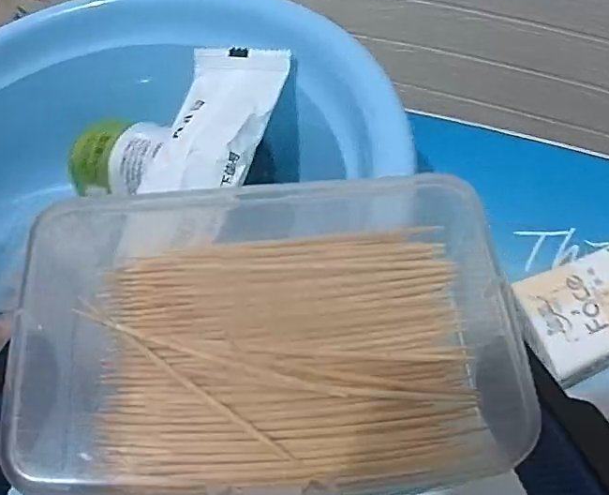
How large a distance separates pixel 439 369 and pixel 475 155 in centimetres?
23.4

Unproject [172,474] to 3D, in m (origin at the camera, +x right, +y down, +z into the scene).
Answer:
(-0.021, 0.037, 0.086)

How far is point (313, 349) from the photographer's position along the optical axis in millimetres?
99

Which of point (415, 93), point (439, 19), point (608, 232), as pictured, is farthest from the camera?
point (415, 93)

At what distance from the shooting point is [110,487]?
0.277 feet

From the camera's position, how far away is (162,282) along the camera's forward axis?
0.346ft

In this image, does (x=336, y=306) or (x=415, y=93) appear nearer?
(x=336, y=306)

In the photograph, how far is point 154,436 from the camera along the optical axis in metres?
0.090

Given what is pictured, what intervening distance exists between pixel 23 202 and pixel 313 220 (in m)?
0.239

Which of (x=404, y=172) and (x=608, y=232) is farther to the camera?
(x=608, y=232)

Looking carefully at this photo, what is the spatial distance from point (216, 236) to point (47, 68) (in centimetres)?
22.0

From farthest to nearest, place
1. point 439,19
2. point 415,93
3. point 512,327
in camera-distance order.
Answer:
1. point 415,93
2. point 439,19
3. point 512,327

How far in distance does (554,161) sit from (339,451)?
261mm

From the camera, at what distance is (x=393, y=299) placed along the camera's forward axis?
104mm

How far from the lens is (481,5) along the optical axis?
26.42 inches

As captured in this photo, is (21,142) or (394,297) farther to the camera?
(21,142)

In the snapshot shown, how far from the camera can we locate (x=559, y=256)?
0.261 meters

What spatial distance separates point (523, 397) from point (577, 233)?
20.6 cm

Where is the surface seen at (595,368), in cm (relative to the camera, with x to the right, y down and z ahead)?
(12.1, 5.3, 21.4)

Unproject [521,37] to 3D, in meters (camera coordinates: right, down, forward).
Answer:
(0.290, -0.268, 0.679)

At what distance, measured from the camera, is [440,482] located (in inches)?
3.41

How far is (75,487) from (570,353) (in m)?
0.189

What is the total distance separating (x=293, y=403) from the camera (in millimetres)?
94
